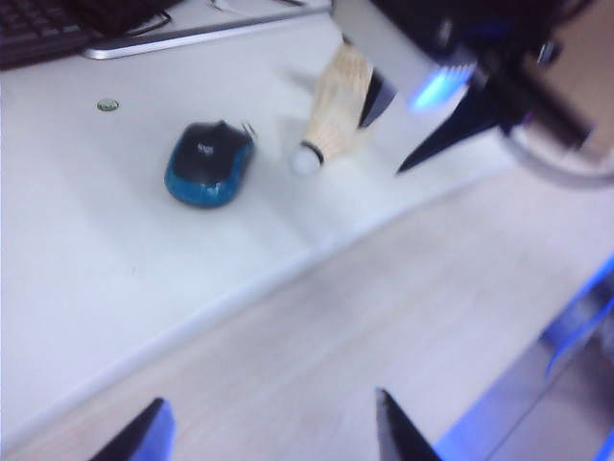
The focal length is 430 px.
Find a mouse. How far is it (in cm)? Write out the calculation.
Position in the image: (212, 156)
Endpoints: (174, 150), (243, 177)
Apparent size = sqrt((243 - 174)**2 + (177 - 150)**2) = 74 px
Physical size ~ 5.5 cm
Depth = focal length * physical size / apparent size = 430 * 5.5 / 74 = 32.0 cm
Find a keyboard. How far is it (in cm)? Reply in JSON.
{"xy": [39, 31], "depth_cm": 40.7}
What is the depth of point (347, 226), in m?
0.360
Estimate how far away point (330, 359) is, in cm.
34.3
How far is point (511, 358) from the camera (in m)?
0.375
